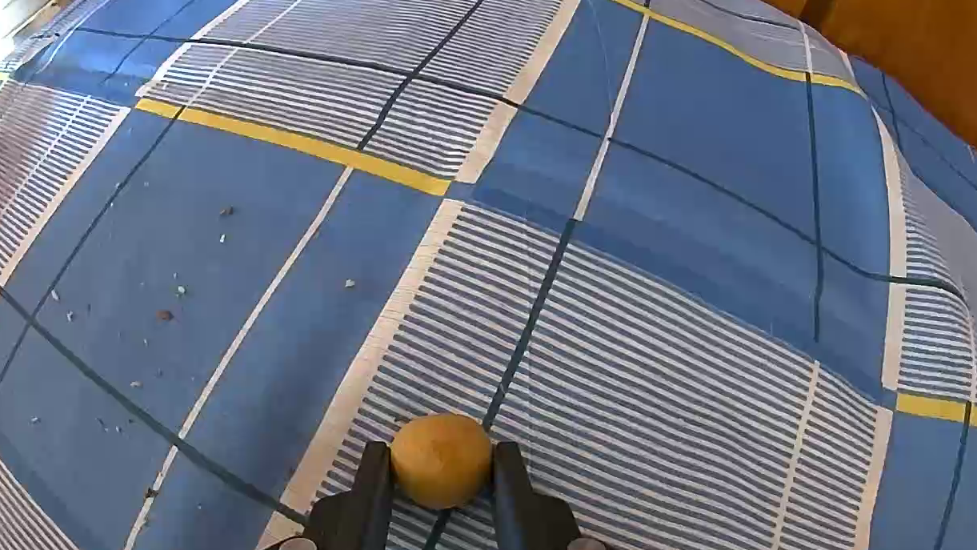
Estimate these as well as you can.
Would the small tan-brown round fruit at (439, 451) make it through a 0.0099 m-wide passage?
No
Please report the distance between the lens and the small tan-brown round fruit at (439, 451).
0.110 m
